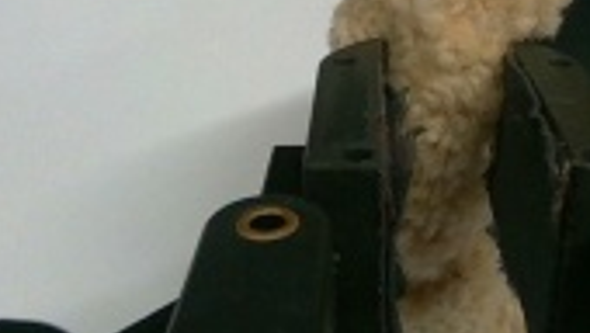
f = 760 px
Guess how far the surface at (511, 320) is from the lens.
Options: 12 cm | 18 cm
12 cm
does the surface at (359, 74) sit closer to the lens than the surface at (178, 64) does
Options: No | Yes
Yes
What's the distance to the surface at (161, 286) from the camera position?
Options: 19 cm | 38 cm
19 cm
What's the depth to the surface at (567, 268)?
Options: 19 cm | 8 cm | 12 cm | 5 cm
8 cm
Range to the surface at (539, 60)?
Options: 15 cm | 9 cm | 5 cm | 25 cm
9 cm
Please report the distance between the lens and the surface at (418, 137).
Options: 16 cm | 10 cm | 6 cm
10 cm
